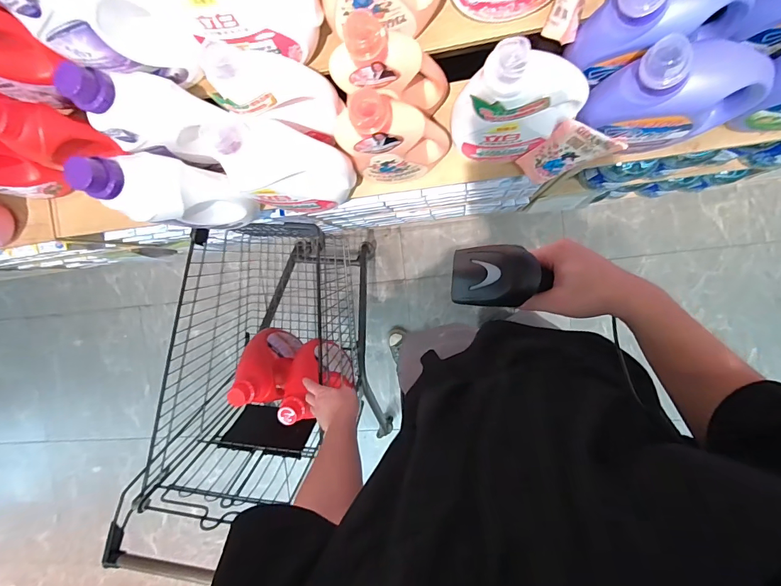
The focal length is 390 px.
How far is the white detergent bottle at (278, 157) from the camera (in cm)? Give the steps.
Opposite edges: (201, 129), (350, 196)
Physical size ≈ 27.1 cm
Size in pixels = √((350 − 201)² + (196 − 129)²) = 163 px
Distance from the camera = focal length × physical size / size in pixels = 390 × 27.1 / 163 = 64.8 cm
